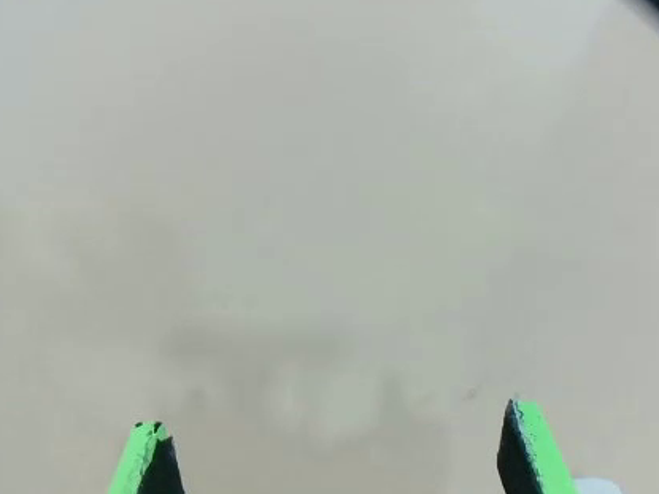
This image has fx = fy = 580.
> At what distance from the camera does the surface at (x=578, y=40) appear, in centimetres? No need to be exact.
Roughly 36 centimetres
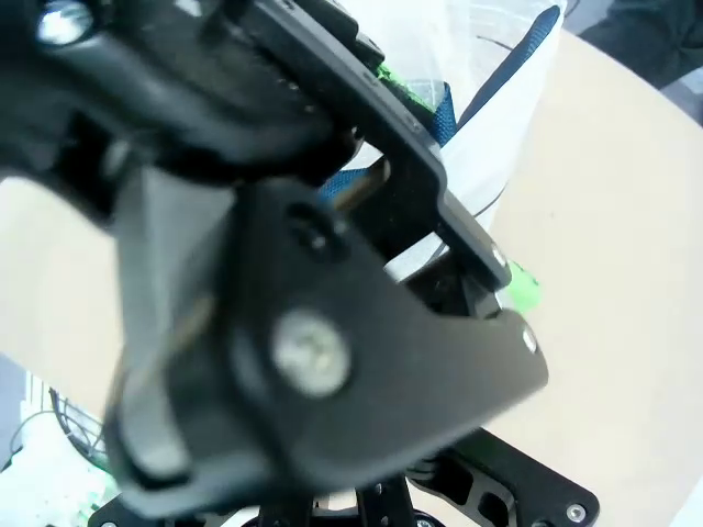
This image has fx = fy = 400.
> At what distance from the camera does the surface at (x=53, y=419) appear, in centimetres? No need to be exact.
Roughly 54 centimetres
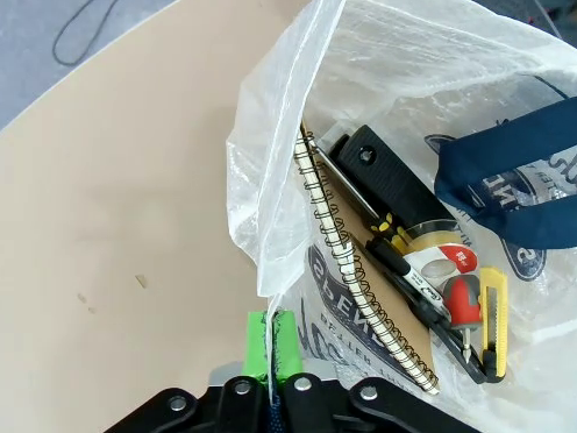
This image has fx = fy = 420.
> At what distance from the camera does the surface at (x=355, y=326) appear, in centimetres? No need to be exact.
Roughly 21 centimetres
